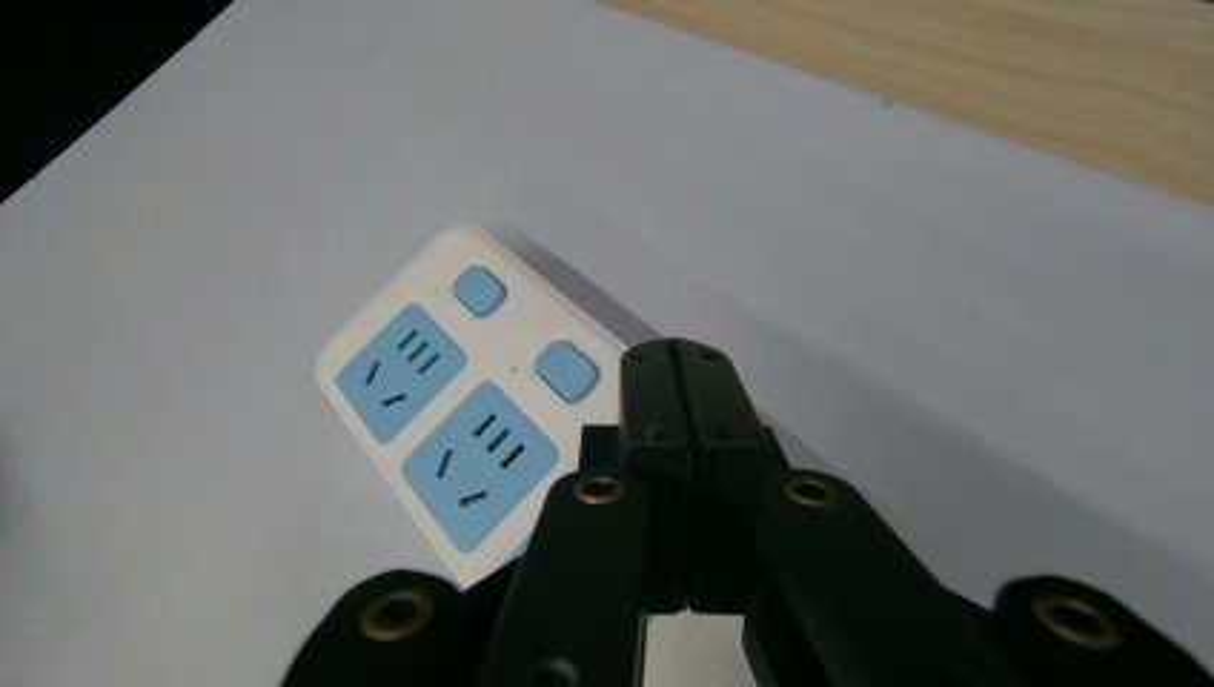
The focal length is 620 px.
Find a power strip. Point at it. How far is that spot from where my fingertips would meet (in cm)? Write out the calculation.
Where the fingertips would meet: at (655, 379), depth ~ 11.2 cm
Power strip: at (470, 364), depth ~ 17.5 cm
Forward = object depth - fingertip depth = 17.5 - 11.2 = 6.3 cm
Right of the fingertips ~ -4.7 cm
Down from the fingertips ~ 0.0 cm
Total distance = sqrt(forward**2 + right**2 + down**2) = sqrt(6.3**2 + (-4.7)**2 + 0.0**2) = 7.9 cm
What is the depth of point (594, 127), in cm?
24.5
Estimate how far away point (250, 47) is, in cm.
36.8
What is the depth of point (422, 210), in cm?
25.6
